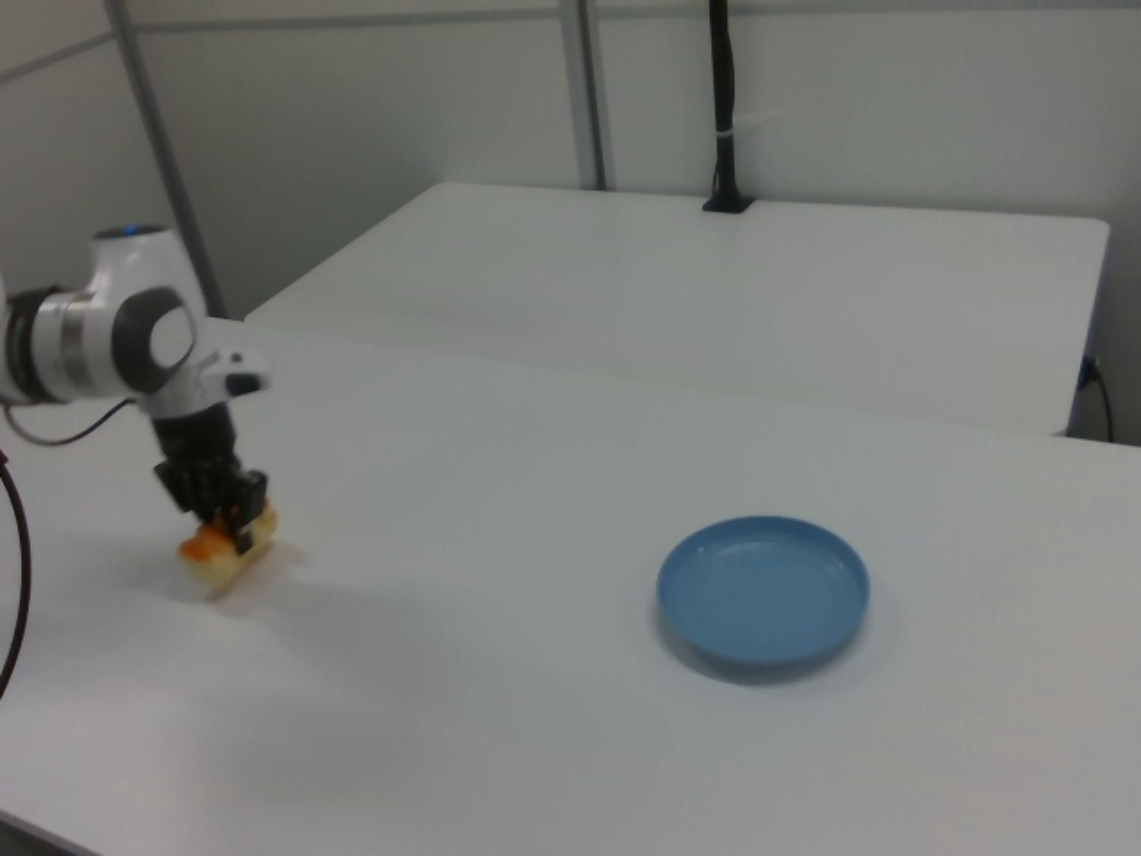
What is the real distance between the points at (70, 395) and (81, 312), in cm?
7.6
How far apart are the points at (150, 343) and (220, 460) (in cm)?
19.4
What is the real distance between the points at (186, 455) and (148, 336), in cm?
18.1
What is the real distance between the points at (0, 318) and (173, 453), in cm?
35.2
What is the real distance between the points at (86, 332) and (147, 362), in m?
0.053
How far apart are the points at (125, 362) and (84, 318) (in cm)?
5.1
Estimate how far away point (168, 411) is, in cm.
104.0
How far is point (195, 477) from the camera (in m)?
1.118
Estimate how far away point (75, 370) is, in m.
0.920
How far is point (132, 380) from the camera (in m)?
0.928
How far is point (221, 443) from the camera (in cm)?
108.5
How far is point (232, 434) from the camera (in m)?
1.103
